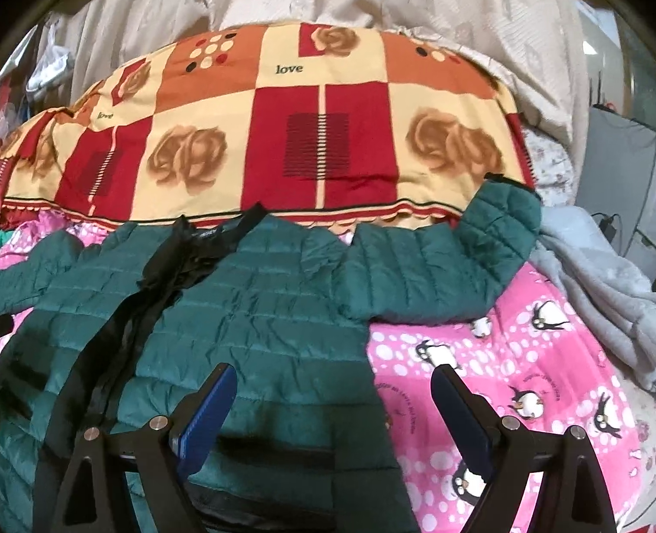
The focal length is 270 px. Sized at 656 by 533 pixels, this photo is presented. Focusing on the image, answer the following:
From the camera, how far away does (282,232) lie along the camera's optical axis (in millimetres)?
421

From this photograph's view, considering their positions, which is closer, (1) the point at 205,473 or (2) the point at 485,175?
(1) the point at 205,473

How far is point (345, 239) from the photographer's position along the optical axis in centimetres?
45.0

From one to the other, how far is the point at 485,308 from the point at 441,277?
0.081 meters

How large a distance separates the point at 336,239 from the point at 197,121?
400 mm

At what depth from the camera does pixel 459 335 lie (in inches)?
12.04

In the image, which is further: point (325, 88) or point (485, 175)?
point (325, 88)

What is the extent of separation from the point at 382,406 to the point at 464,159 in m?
0.447

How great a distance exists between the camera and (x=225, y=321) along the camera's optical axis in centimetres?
23.6

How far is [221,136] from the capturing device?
458 mm

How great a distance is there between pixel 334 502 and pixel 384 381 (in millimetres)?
125

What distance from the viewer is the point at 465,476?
0.139m

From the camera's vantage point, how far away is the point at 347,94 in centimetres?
45.0

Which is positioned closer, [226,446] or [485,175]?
[226,446]

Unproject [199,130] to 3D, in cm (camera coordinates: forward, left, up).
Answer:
(46.2, 26.7, 29.4)

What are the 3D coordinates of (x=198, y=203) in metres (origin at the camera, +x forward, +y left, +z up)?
(0.460, 0.247, 0.126)

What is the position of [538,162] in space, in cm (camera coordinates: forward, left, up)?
(47.1, -51.2, 27.4)

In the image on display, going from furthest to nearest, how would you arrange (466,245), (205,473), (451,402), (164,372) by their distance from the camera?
(466,245) > (164,372) > (205,473) > (451,402)

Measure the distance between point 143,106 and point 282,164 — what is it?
444 millimetres

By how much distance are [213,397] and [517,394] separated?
298mm

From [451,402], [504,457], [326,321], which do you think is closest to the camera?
[504,457]

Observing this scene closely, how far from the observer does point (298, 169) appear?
18.00 inches

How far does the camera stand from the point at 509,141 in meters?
0.401
